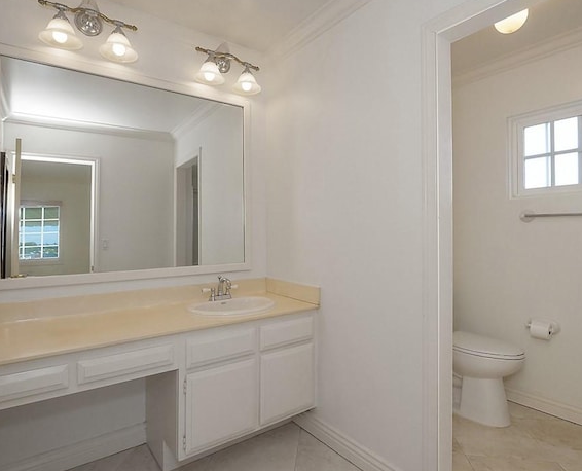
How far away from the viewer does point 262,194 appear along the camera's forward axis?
8.26 ft

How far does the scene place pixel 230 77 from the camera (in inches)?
93.0

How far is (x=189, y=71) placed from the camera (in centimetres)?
219

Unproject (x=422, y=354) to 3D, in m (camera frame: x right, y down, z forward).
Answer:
(0.57, 0.52, 1.54)

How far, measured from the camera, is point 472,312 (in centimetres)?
277

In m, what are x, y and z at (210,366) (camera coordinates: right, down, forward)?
(-0.39, 0.63, 1.70)

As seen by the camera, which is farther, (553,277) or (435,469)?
(553,277)

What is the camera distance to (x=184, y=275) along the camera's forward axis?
2.18 meters

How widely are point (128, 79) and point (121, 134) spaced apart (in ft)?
1.01

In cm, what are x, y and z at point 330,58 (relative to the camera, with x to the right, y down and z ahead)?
(22, -101, 201)

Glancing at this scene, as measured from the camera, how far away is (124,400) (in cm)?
197

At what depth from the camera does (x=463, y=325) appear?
2844mm

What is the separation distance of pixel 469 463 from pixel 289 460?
0.93m

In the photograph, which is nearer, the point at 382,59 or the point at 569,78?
the point at 382,59

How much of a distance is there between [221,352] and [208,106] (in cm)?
154

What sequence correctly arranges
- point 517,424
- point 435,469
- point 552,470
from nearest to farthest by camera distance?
point 435,469 < point 552,470 < point 517,424

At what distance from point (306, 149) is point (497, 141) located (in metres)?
1.51

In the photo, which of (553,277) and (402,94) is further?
(553,277)

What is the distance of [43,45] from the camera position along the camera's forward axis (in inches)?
68.9

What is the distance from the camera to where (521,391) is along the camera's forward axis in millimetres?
2481

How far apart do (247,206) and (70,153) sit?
1066mm

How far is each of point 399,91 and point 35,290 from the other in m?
2.00

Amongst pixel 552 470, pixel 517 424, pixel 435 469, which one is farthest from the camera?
pixel 517 424
